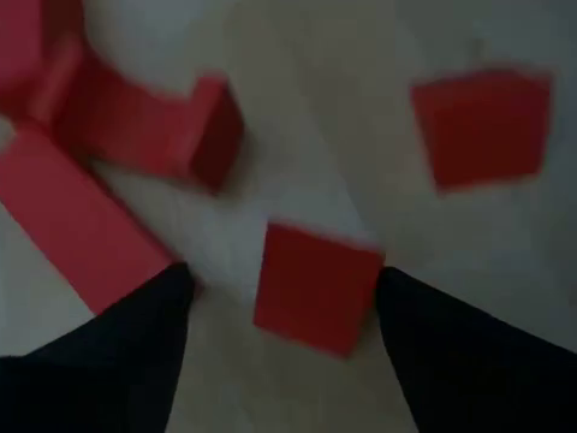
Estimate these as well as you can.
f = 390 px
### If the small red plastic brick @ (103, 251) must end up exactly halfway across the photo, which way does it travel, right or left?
Right.

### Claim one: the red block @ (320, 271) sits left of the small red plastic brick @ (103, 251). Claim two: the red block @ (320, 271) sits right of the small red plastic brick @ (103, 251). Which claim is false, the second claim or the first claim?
The first claim.

